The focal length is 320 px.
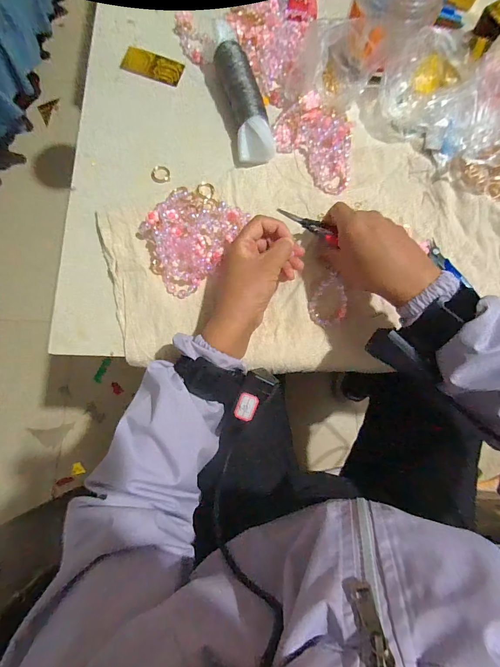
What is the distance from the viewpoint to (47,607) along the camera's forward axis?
0.22 meters

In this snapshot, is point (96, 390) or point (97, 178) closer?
point (97, 178)

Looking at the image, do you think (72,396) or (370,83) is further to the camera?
(72,396)

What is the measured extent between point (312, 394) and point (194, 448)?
642 mm

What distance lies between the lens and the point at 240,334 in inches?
12.68

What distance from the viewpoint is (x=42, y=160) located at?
0.97 m

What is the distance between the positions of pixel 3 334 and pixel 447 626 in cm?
106.1

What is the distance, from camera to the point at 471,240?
1.365ft

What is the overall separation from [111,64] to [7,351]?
0.76m

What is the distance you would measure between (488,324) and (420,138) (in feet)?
1.05

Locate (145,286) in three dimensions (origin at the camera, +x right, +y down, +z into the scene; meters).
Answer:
(-0.124, -0.056, 0.376)

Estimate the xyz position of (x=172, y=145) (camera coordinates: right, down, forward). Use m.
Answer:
(-0.104, -0.250, 0.422)

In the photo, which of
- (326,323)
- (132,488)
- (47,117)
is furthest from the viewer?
(47,117)

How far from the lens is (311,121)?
1.383 feet

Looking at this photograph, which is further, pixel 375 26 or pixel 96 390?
pixel 96 390

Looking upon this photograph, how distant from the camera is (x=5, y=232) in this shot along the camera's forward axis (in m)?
0.86

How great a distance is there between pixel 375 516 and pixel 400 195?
1.283ft

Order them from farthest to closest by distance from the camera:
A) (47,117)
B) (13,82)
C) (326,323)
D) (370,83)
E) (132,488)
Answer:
1. (47,117)
2. (13,82)
3. (370,83)
4. (326,323)
5. (132,488)

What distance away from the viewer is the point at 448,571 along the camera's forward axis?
16.3 cm

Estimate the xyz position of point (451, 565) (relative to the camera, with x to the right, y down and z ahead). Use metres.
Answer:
(0.107, 0.123, 0.167)

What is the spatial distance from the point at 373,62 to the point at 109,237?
0.40 m

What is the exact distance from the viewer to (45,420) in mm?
843

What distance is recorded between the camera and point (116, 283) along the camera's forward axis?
0.38 meters
